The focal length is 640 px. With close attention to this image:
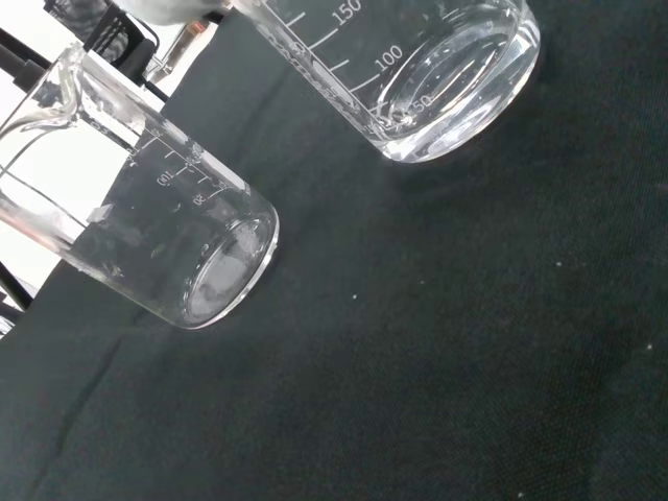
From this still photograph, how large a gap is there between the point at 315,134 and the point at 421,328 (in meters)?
0.15

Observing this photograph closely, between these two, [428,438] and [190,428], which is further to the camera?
[190,428]

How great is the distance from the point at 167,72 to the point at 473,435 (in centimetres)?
367.1

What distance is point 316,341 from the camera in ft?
0.62

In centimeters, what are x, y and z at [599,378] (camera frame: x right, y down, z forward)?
(4.8, 2.3, 11.7)

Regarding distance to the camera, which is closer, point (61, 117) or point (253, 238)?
point (61, 117)

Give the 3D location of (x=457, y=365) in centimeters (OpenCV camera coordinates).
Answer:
(2.7, 2.6, 14.3)

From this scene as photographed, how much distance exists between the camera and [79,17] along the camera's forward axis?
3.17 m

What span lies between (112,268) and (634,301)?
0.550 feet

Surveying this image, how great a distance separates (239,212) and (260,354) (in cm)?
6.1

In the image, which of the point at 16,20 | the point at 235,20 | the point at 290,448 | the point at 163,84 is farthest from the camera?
the point at 163,84

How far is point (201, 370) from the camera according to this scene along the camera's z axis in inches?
8.96

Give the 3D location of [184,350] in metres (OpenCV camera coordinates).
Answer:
(-0.059, 0.038, 0.248)

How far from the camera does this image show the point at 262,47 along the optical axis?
453mm

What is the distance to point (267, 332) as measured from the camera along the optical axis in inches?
8.32

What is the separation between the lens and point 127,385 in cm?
26.4

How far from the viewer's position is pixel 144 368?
0.26 m

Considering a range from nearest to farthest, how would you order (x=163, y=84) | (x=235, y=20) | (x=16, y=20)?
(x=235, y=20) < (x=16, y=20) < (x=163, y=84)

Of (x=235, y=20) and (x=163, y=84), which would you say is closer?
(x=235, y=20)

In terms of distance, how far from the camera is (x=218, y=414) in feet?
0.66

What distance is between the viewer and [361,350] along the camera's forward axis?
171 millimetres

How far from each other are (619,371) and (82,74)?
0.18m

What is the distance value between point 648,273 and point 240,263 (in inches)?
5.91
